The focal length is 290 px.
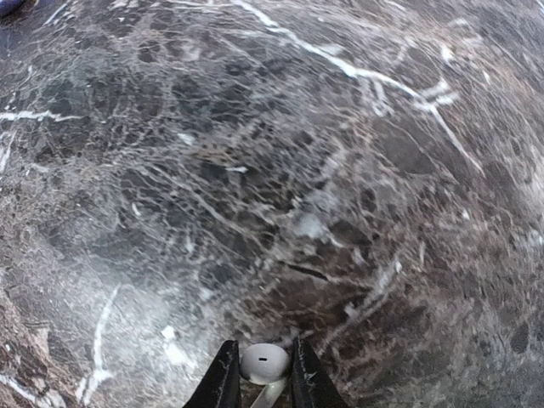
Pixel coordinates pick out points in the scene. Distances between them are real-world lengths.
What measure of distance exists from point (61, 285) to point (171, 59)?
133 millimetres

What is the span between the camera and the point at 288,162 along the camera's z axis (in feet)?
0.414

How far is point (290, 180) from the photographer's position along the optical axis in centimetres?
12.5

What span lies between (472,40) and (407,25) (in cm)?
5.1

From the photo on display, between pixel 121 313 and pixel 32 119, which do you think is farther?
pixel 32 119

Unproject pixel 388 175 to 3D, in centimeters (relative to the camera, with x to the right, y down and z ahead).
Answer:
(5.6, -1.3, 12.3)

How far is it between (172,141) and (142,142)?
16mm

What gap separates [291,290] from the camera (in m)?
0.115

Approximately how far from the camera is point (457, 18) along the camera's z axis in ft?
0.473

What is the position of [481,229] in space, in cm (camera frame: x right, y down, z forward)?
(10.7, 1.2, 11.5)

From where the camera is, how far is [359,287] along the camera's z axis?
0.114 metres

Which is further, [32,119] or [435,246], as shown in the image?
[32,119]

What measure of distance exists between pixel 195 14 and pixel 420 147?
0.490ft

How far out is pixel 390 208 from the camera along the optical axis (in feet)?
0.393

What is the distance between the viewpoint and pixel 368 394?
4.06 inches

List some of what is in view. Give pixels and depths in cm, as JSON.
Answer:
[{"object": "dark marble table", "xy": [255, 127], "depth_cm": 13.1}]

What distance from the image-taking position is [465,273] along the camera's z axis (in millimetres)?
112
